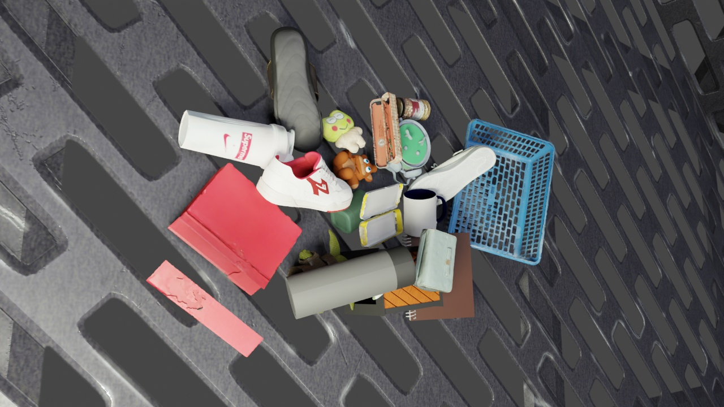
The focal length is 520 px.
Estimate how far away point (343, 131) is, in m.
1.164
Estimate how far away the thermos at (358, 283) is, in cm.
100.6
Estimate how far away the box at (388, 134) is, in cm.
124.6
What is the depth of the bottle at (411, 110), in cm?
133.2
